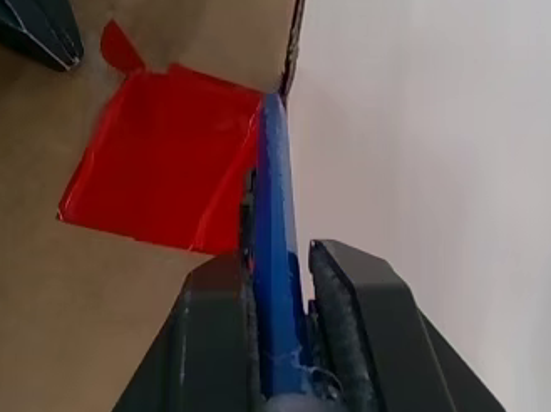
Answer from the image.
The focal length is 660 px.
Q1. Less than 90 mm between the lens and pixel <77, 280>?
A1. No.

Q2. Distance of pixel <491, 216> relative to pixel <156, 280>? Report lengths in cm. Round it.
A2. My estimate is 14 cm.

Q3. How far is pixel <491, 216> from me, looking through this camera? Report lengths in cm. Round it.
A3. It's about 24 cm away.

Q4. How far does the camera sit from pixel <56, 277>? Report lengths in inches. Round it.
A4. Its depth is about 6 in.

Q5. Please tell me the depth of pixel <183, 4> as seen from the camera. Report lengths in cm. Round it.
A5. I'd say 17 cm.

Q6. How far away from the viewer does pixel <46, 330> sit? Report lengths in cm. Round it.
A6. It's about 14 cm away.

